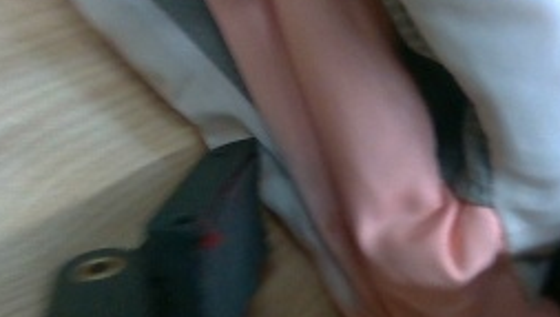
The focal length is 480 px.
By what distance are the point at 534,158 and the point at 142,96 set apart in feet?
0.271

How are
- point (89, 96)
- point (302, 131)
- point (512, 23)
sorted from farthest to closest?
1. point (89, 96)
2. point (302, 131)
3. point (512, 23)

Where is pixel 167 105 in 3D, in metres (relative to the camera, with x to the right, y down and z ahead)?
(-0.024, -0.011, 0.108)

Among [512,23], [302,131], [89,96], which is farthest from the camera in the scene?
[89,96]

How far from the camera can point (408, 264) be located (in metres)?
0.074

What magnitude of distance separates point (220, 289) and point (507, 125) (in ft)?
0.159

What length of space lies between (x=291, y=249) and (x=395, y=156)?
4.2 centimetres

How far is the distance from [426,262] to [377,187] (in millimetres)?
14

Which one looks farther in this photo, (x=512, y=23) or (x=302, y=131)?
(x=302, y=131)

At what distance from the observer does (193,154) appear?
104 millimetres

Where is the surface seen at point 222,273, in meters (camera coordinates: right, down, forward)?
(-0.008, 0.017, 0.074)

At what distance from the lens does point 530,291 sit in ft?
0.251

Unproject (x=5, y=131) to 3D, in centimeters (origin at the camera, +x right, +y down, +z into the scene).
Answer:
(-5.2, -0.5, 10.0)

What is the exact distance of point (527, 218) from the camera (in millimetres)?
72

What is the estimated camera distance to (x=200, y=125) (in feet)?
0.322

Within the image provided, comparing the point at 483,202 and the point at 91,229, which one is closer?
the point at 483,202

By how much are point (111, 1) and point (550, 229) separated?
0.087 metres

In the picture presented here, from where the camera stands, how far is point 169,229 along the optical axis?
0.069m

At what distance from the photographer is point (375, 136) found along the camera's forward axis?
73 millimetres

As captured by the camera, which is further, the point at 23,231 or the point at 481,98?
the point at 23,231

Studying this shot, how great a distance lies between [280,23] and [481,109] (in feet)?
0.120

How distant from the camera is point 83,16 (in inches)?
4.52

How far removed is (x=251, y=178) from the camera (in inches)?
3.48
